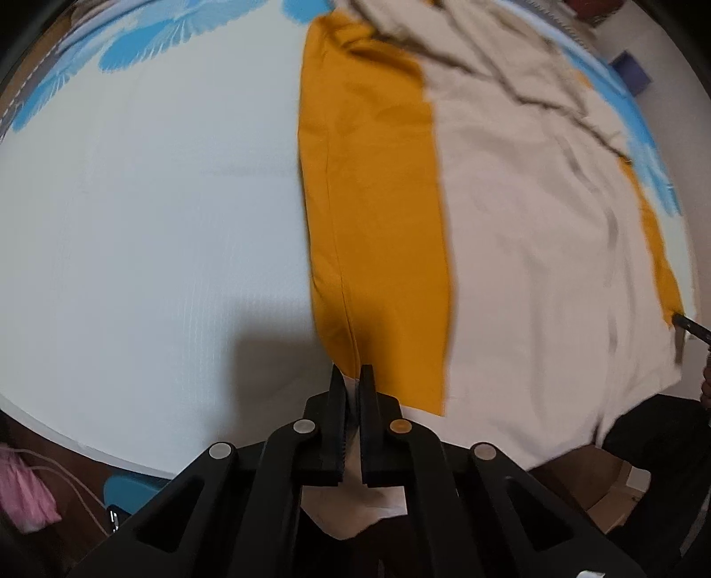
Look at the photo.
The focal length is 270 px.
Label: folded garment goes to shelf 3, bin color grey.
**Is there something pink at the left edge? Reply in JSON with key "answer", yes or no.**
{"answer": "yes"}

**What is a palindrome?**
A palindrome is a word or phrase that reads the same forwards and backwards.

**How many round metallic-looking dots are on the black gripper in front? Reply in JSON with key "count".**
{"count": 4}

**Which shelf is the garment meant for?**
Shelf 3

**how far is the spot at (x=133, y=200) from point (x=477, y=96) in real life**
30.5 cm

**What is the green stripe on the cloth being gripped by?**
The stripe is orange-yellow, not green, and a black gripper is holding near its end.

